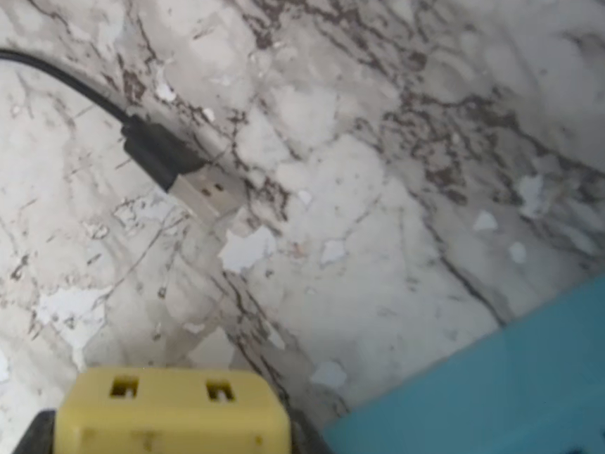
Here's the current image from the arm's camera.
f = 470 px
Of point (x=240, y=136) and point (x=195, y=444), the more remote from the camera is point (x=240, y=136).
